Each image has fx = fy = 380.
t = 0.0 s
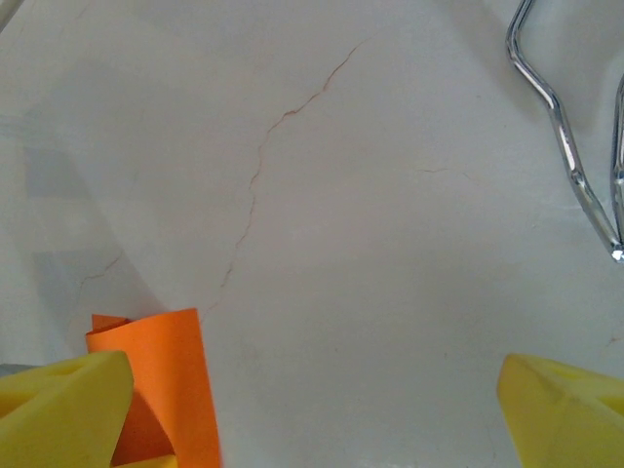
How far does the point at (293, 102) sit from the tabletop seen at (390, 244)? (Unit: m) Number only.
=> 0.089
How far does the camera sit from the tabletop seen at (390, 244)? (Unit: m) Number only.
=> 0.170
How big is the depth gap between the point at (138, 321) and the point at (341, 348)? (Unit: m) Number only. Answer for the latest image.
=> 0.086
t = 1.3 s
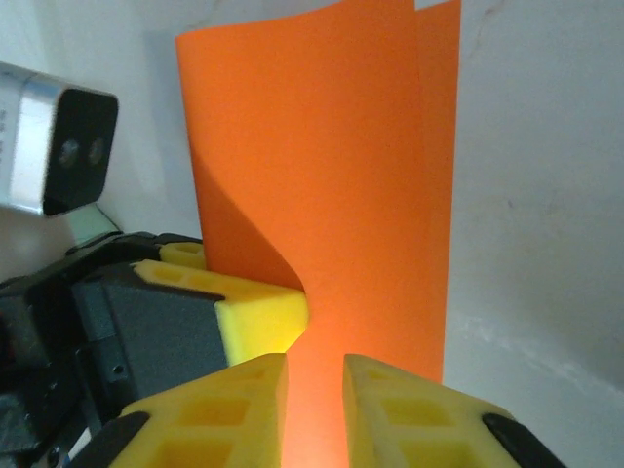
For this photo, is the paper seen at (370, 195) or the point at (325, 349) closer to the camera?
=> paper seen at (370, 195)
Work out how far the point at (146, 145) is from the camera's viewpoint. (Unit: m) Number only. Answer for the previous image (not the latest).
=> 0.273
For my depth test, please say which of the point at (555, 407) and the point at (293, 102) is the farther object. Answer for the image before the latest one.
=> point at (293, 102)
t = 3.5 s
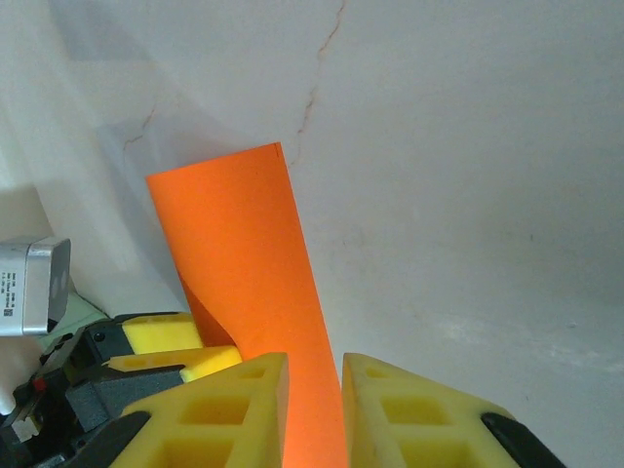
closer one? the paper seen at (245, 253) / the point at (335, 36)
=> point at (335, 36)
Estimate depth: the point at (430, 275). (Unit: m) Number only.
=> 0.120
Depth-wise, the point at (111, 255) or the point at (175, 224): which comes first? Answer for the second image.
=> point at (111, 255)
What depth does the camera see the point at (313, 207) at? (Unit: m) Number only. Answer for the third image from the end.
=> 0.193
